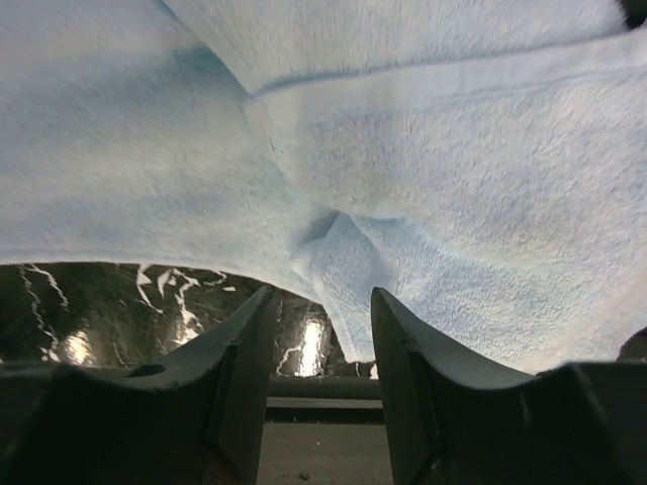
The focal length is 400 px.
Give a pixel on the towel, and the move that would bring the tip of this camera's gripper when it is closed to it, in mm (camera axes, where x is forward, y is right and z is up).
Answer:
(349,258), offset (42, 12, 14)

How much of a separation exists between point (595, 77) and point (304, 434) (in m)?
0.262

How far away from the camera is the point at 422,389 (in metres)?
0.074

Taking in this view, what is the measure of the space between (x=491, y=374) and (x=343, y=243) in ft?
0.413

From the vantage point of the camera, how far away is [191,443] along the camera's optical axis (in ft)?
0.197

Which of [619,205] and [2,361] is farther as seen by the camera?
[2,361]

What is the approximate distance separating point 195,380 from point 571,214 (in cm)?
16.6

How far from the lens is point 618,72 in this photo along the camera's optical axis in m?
0.151

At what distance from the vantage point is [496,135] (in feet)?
0.541

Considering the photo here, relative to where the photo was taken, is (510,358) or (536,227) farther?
(510,358)

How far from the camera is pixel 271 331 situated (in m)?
0.143

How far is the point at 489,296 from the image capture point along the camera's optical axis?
0.617 feet

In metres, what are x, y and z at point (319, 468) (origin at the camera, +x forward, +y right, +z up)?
(0.293, -0.006, -0.165)

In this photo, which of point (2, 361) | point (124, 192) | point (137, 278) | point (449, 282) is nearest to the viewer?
point (124, 192)

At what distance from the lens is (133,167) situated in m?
0.151

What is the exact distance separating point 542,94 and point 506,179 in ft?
0.116

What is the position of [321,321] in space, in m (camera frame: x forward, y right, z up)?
(0.231, -0.003, -0.044)

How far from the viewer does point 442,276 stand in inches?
7.40
